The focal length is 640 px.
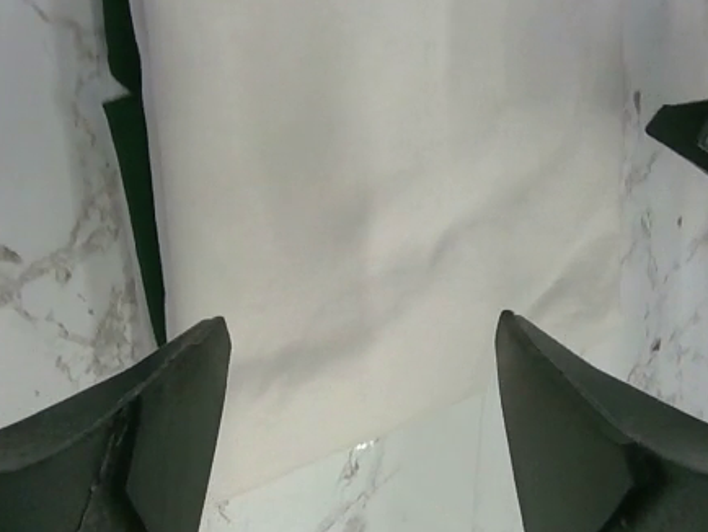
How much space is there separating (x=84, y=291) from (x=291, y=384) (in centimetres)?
8.0

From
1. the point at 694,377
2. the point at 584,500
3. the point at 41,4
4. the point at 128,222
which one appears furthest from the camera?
the point at 694,377

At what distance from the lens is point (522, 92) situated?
0.274 metres

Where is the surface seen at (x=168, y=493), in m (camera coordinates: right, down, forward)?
(-0.030, 0.037, 0.105)

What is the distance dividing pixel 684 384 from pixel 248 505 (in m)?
0.337

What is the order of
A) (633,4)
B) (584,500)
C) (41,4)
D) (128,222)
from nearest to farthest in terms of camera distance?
(584,500), (41,4), (128,222), (633,4)

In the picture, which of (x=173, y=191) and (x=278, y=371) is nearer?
(x=173, y=191)

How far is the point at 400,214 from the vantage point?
0.252 metres

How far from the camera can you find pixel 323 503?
0.952 ft

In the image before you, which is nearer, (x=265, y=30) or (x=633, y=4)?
(x=265, y=30)

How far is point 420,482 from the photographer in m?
0.321

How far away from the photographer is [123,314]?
0.227 meters

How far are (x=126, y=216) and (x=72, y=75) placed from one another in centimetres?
4.9

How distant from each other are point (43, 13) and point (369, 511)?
247mm

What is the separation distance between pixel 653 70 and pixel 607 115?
98mm

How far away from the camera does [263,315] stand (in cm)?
22.7

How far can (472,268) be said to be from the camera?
27.7cm

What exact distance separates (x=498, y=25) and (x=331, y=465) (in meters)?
0.204

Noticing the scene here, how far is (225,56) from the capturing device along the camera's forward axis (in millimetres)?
206

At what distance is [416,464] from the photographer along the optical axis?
0.319 meters

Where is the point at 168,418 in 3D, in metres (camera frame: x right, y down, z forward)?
(-0.030, 0.025, 0.105)

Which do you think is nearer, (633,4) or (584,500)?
(584,500)

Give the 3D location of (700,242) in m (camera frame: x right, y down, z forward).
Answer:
(0.240, -0.016, 0.436)
